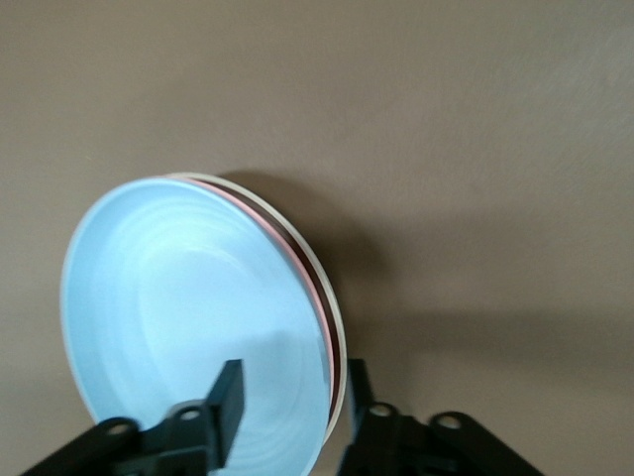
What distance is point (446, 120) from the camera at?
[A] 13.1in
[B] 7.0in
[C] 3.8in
[B]
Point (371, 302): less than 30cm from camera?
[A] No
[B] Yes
[B]
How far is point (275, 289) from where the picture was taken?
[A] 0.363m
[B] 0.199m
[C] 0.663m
[B]
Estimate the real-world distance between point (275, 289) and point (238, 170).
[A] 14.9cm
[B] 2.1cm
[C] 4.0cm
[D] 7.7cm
[D]
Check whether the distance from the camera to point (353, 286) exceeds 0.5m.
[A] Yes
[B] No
[B]
